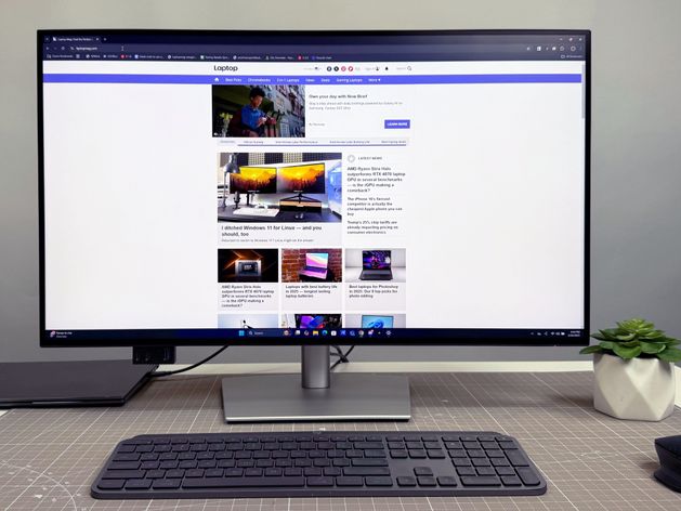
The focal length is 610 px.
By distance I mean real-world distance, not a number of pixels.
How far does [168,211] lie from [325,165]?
0.23m

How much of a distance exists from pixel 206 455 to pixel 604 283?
126 cm

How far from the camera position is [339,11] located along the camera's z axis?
59.8 inches

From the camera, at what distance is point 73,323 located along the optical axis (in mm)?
841

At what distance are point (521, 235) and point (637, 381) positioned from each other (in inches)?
9.7

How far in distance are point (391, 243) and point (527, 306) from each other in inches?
8.5

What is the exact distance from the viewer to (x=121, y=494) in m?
0.59

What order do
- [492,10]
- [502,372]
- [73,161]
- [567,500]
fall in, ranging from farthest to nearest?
[492,10] > [502,372] > [73,161] > [567,500]

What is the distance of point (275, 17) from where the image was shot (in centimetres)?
151

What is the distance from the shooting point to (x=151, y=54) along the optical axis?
0.84 metres

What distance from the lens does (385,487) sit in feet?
2.02

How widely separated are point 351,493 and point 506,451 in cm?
19

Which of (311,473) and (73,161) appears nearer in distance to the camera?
(311,473)

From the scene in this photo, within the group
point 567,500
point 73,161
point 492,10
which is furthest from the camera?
point 492,10

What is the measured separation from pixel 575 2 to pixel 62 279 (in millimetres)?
1372

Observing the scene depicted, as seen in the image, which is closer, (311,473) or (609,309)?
(311,473)

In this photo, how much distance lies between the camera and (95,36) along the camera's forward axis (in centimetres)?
83

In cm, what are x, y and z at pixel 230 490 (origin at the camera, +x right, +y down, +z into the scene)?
(-11, 24, 60)

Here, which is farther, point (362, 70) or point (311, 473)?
point (362, 70)

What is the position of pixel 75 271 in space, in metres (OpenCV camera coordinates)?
(-0.37, 0.02, 0.84)

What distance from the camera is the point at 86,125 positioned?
32.7 inches

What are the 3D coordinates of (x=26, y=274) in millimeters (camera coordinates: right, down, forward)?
(-798, 48, 1509)

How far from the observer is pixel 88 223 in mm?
834
